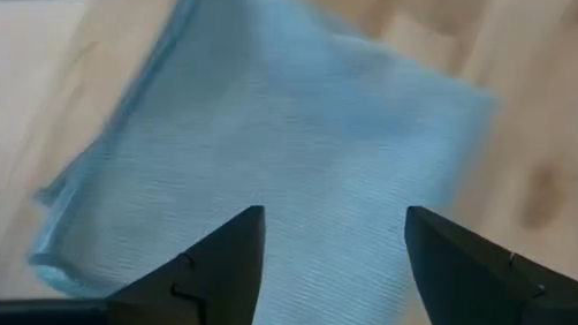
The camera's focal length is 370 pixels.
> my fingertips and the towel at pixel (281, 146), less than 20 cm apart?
yes
